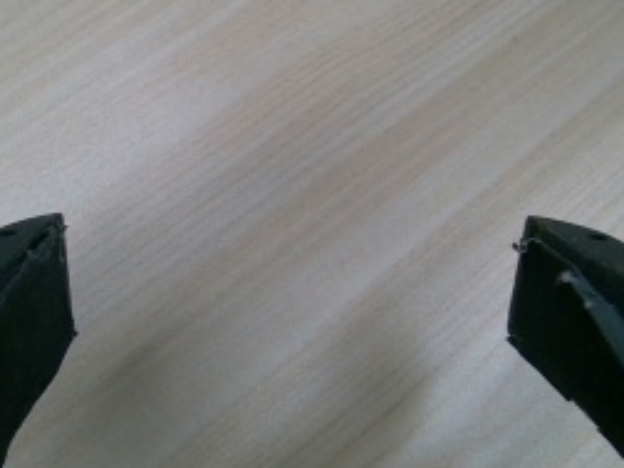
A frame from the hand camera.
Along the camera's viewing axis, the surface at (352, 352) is 12.4 cm out.
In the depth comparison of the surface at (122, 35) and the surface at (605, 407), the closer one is the surface at (605, 407).
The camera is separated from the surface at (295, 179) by 13.6 cm.
